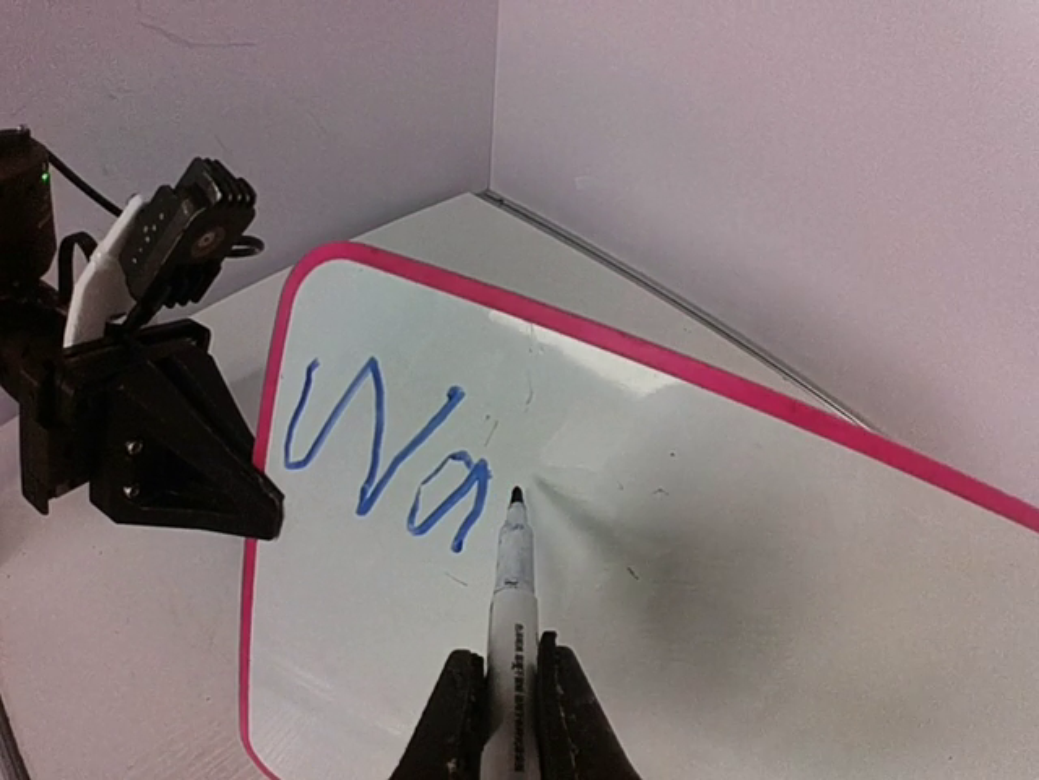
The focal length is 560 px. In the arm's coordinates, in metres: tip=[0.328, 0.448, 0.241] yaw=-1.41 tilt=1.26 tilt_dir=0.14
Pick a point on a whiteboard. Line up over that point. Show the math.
Whiteboard: at (784, 593)
Where the gripper would land: (519, 669)
Gap right in the picture ≈ 0.074 m
Gap up in the picture ≈ 0.024 m
Picture right, in the arm's axes = (cos(yaw), sin(yaw)) = (cos(-1.41), sin(-1.41)) = (0.160, -0.987)
Picture up, in the arm's axes = (-sin(yaw), cos(yaw)) = (0.987, 0.160)
Move = gap right * picture right + gap up * picture up = 0.074 * (0.160, -0.987) + 0.024 * (0.987, 0.160) = (0.036, -0.069) m
New position = tip + move = (0.328, 0.448) + (0.036, -0.069) = (0.364, 0.379) m
Distance to move = sqrt(0.036^2 + (-0.069)^2) = 0.078 m
Lined up before moving (within 0.02 m)? 0.078 >= 0.02, so no
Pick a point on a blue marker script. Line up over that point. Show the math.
Blue marker script: at (478, 478)
Where the gripper would land: (519, 669)
Gap right in the picture ≈ -0.009 m
Gap up in the picture ≈ 0.064 m
Picture right, in the arm's axes = (cos(yaw), sin(yaw)) = (cos(-1.41), sin(-1.41)) = (0.160, -0.987)
Picture up, in the arm's axes = (-sin(yaw), cos(yaw)) = (0.987, 0.160)
Move = gap right * picture right + gap up * picture up = -0.009 * (0.160, -0.987) + 0.064 * (0.987, 0.160) = (0.062, 0.019) m
New position = tip + move = (0.328, 0.448) + (0.062, 0.019) = (0.390, 0.467) m
Distance to move = sqrt(0.062^2 + 0.019^2) = 0.065 m
Lined up before moving (within 0.02 m)? 0.065 >= 0.02, so no
